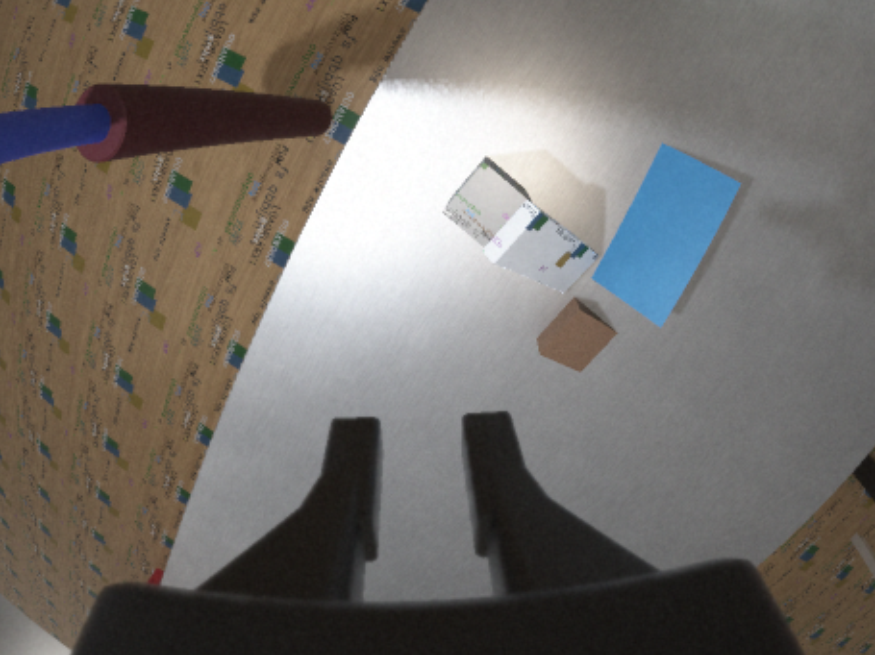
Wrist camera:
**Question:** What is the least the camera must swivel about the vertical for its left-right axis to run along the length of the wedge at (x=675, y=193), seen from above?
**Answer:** About 66 deg

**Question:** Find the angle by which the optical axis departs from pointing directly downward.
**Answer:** About 23 deg

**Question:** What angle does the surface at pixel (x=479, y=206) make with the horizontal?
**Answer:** About 0 deg

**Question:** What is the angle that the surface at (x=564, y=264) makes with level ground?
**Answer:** About 52 deg

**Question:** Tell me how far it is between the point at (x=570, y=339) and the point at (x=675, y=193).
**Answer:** About 0.165m

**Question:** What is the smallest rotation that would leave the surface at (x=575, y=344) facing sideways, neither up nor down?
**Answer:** About 58 deg

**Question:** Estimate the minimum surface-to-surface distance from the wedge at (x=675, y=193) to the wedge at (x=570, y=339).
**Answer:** About 0.024m

